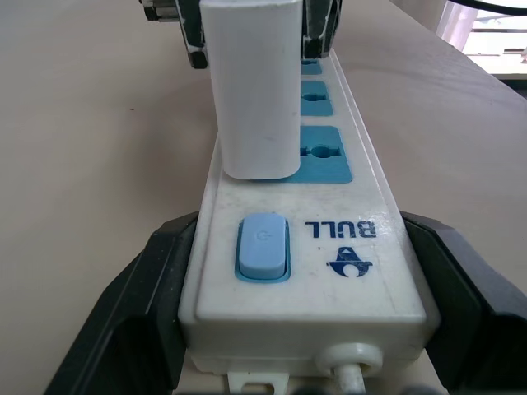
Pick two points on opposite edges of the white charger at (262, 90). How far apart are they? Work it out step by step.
Physical size: about 2.2 cm
Edges: (212, 90), (300, 90)
Apparent size = 300 - 212 = 88 px
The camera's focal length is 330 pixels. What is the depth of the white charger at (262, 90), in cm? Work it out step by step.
Depth = focal length * physical size / apparent size = 330 * 2.2 / 88 = 8.3 cm
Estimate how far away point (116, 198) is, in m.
0.138
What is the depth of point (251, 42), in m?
0.069
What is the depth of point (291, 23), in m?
0.068
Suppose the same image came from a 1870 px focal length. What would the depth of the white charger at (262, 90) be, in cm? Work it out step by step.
Depth = focal length * physical size / apparent size = 1870 * 2.2 / 88 = 46.8 cm
